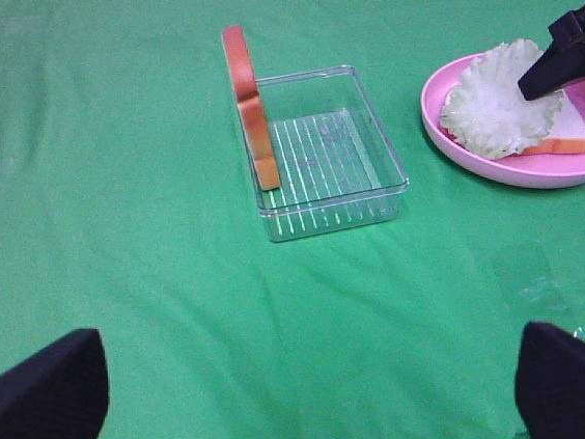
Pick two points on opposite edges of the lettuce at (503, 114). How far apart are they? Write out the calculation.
Real span ≈ 10.9 cm
Edges: (475, 57), (522, 150)
Apparent span = √((522 − 475)² + (150 − 57)²) = 104 px
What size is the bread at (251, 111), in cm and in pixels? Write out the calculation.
Real span ≈ 14.9 cm
Edges: (230, 26), (271, 189)
Apparent span = √((271 − 230)² + (189 − 26)²) = 168 px
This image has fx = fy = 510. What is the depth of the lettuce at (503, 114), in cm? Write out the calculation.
Distance = focal length × real span ÷ apparent span = 510 × 10.9 ÷ 104 = 53.5 cm
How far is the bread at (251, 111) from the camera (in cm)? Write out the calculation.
Distance = focal length × real span ÷ apparent span = 510 × 14.9 ÷ 168 = 45.2 cm
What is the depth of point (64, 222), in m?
0.486
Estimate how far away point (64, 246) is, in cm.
46.7
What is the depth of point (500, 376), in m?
0.374
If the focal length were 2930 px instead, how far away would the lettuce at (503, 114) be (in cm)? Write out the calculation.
Distance = focal length × real span ÷ apparent span = 2930 × 10.9 ÷ 104 = 307.1 cm
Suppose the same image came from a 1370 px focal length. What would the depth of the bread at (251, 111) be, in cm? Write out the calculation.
Distance = focal length × real span ÷ apparent span = 1370 × 14.9 ÷ 168 = 121.5 cm
